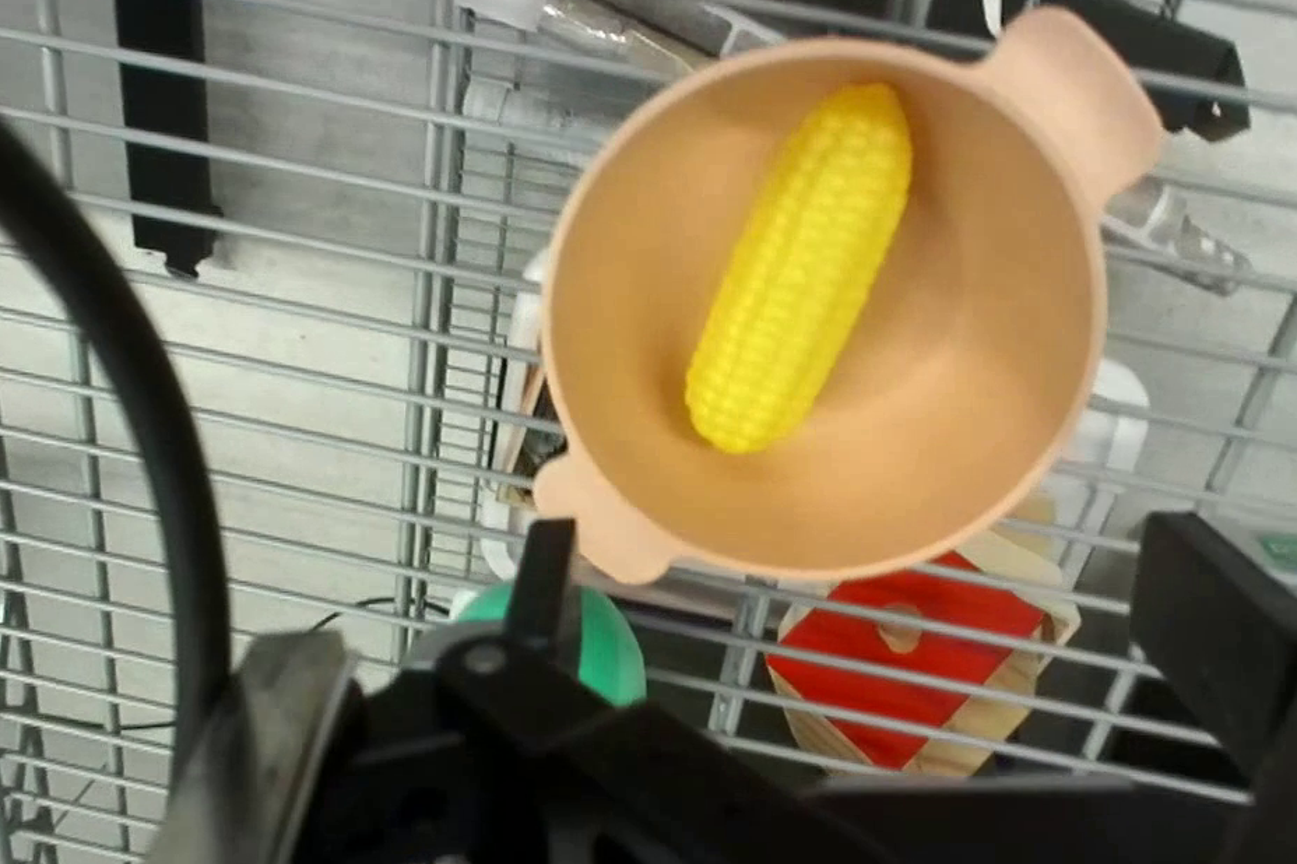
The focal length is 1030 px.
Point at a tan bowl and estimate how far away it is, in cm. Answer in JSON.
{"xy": [927, 442], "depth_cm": 26.9}
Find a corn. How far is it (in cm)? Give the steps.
Pixel: (815, 239)
Opposite edges: (740, 239), (867, 296)
Apparent size = √((867 - 740)² + (296 - 239)²) = 139 px
Real size ≈ 3.4 cm
Depth = focal length × real size / apparent size = 1030 × 3.4 / 139 = 25.2 cm
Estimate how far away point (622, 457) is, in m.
0.25
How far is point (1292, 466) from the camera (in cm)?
110.3
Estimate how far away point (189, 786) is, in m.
0.09
